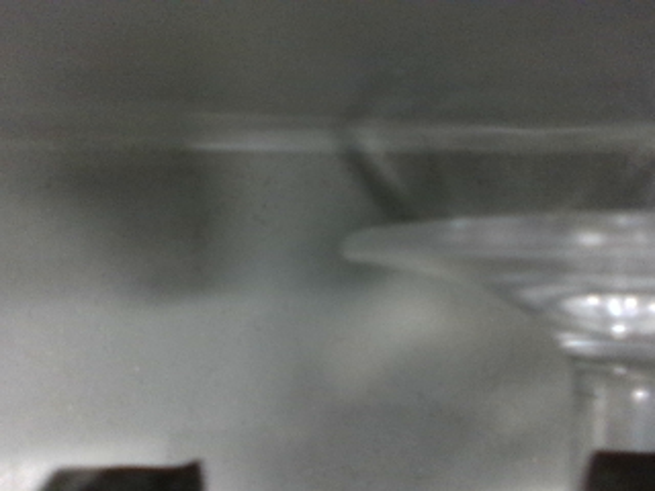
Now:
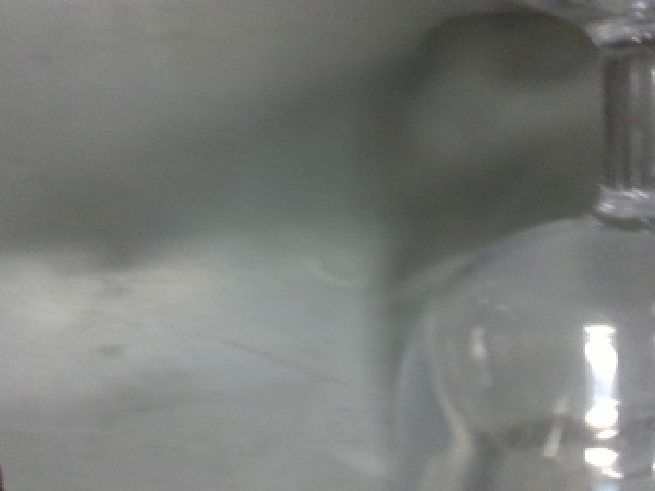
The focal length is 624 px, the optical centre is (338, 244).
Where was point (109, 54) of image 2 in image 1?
out of view
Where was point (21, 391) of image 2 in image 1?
out of view
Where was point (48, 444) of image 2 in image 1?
out of view
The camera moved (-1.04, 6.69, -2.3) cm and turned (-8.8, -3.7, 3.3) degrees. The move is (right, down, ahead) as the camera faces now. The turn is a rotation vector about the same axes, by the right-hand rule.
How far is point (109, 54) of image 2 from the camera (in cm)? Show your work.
Match in image 1: out of view, so can't triangulate
Estimated depth ≈ 11.8 cm
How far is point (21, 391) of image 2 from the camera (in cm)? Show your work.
Match in image 1: out of view, so can't triangulate
Estimated depth ≈ 12.9 cm
